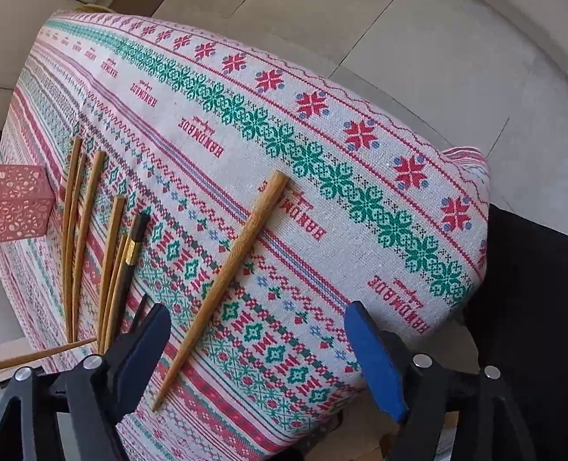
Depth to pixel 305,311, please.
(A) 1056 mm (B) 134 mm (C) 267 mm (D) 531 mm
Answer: (B) 134 mm
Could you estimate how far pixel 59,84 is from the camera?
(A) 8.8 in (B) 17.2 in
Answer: (A) 8.8 in
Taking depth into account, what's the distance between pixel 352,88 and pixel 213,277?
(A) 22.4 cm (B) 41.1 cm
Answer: (B) 41.1 cm
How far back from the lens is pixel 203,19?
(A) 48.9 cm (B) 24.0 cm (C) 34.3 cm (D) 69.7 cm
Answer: (A) 48.9 cm
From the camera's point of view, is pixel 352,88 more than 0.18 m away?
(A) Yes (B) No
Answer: (A) Yes
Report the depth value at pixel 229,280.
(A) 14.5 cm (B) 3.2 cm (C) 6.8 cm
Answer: (A) 14.5 cm
